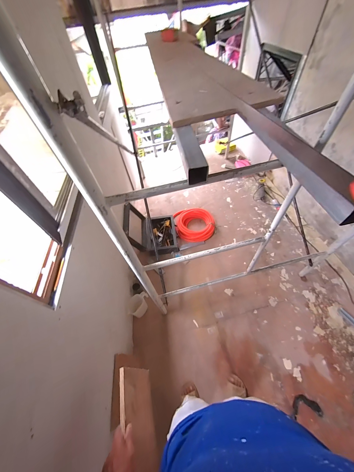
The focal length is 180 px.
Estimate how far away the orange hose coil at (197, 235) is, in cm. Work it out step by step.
Endpoints: (175, 225), (215, 225)
Real size ≈ 42.5 cm
Apparent size = 215 - 175 = 40 px
Depth = focal length * real size / apparent size = 180 * 42.5 / 40 = 191.2 cm
